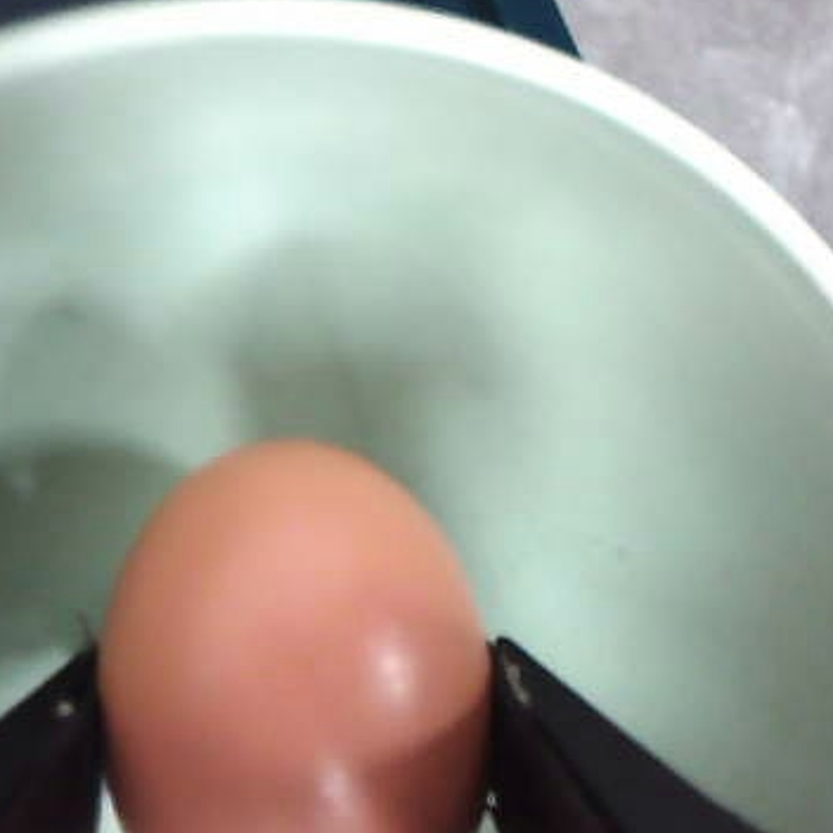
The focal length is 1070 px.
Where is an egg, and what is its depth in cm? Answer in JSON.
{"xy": [294, 644], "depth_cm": 10.0}
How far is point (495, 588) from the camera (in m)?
0.14
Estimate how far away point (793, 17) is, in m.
0.18
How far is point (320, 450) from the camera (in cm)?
11.6
